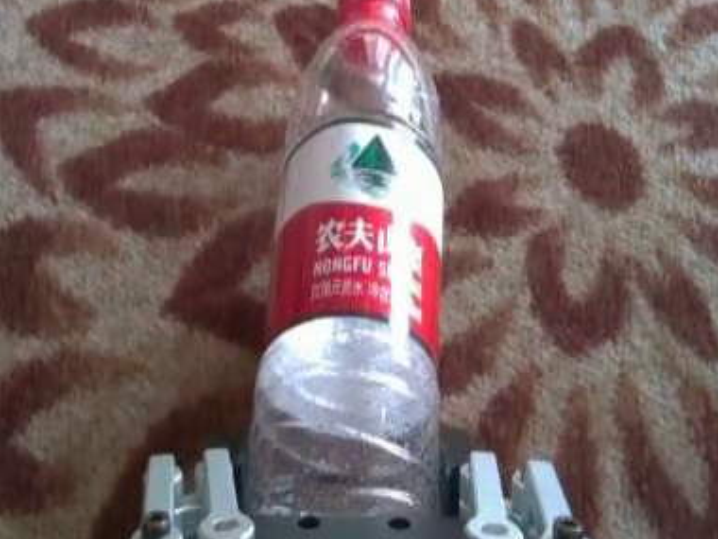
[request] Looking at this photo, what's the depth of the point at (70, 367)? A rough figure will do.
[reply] 22cm.
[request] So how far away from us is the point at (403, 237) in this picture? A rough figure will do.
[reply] 19cm.
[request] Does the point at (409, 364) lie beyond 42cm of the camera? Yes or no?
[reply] No.
